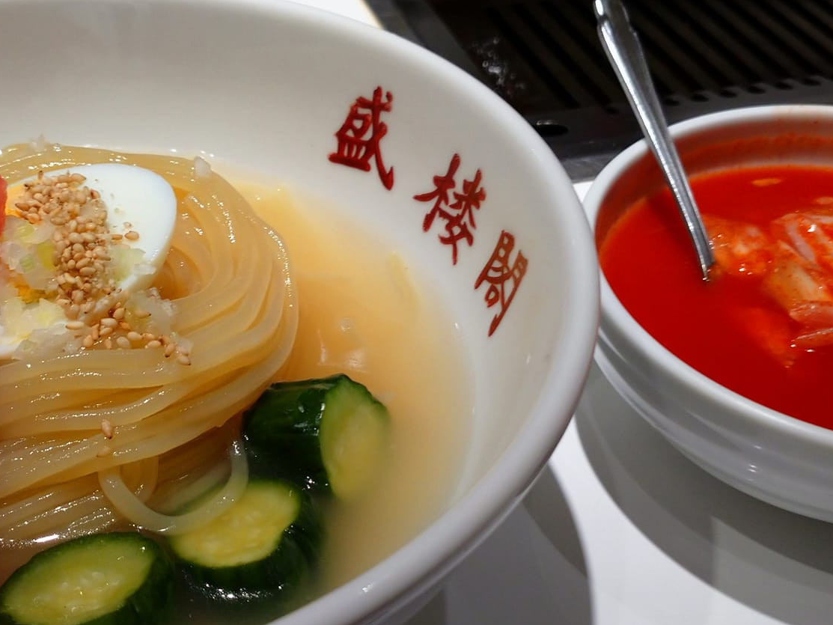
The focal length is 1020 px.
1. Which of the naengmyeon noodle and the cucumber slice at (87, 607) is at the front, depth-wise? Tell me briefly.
the cucumber slice
